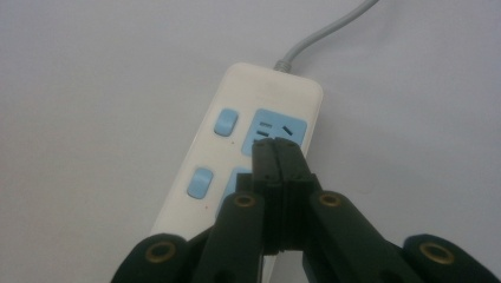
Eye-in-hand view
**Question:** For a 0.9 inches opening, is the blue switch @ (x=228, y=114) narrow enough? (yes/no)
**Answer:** yes

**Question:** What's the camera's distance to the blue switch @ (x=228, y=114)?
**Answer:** 6.6 inches

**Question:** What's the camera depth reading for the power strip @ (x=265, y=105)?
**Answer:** 6.7 inches

